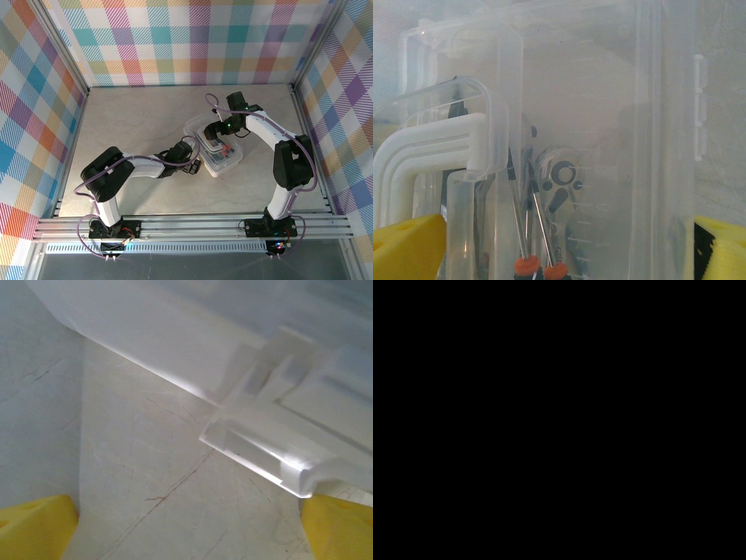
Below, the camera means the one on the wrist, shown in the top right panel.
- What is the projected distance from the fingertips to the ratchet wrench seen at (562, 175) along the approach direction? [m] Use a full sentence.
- The along-axis distance from the fingertips to the ratchet wrench seen at (562, 175) works out to 0.072 m.
